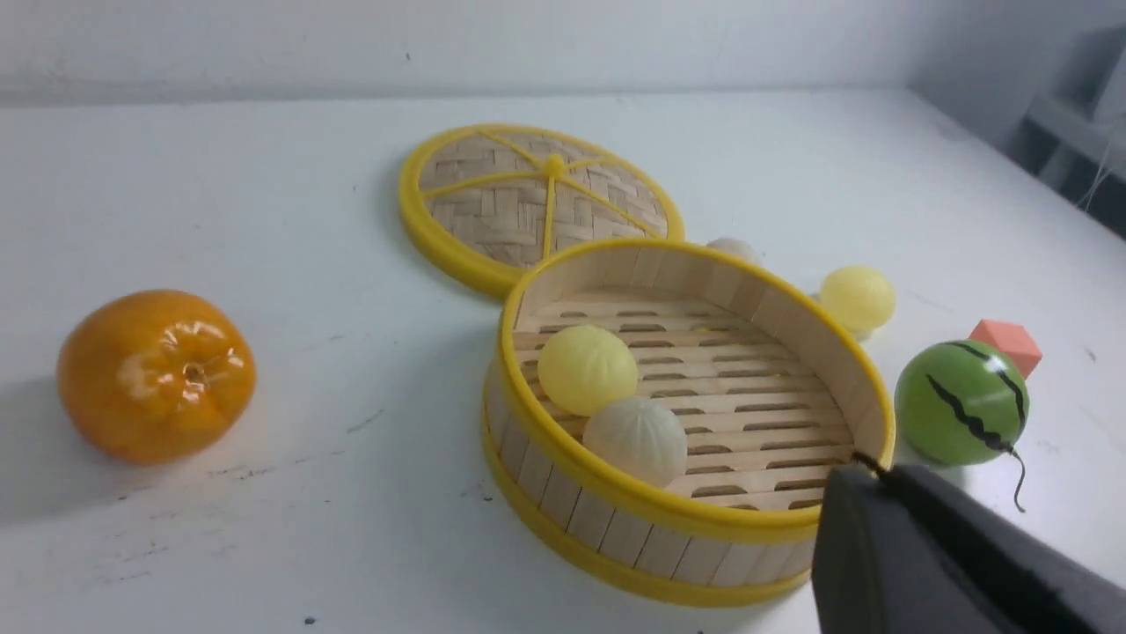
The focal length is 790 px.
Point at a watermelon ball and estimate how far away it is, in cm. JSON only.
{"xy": [960, 388], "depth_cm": 47.2}
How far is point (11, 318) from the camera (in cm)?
42.6
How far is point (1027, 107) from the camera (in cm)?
125.3
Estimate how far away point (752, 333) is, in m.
0.519
